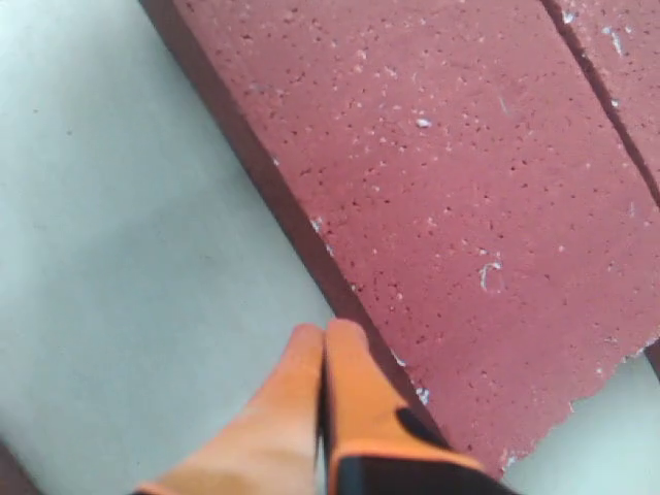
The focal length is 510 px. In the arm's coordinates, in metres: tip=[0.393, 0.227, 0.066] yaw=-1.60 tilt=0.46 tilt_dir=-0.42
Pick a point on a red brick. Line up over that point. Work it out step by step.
Red brick: pixel (489, 229)
Going straight down, the gripper lands at: (283, 320)
Offset right in the image ≈ 0.065 m
Offset up in the image ≈ 0.036 m
Image right, in the arm's axes = (cos(yaw), sin(yaw)) = (cos(-1.60), sin(-1.60)) = (-0.029, -1.000)
Image up, in the arm's axes = (-sin(yaw), cos(yaw)) = (1.000, -0.029)
Move = offset right × image right + offset up × image up = 0.065 × (-0.029, -1.000) + 0.036 × (1.000, -0.029) = (0.034, -0.066) m
Goal = tip + move = (0.393, 0.227) + (0.034, -0.066) = (0.427, 0.161) m
Length of the move = √(0.034² + (-0.066)²) = 0.074 m
Lined up before moving (within 0.02 m)? 0.074 ≥ 0.02, so no
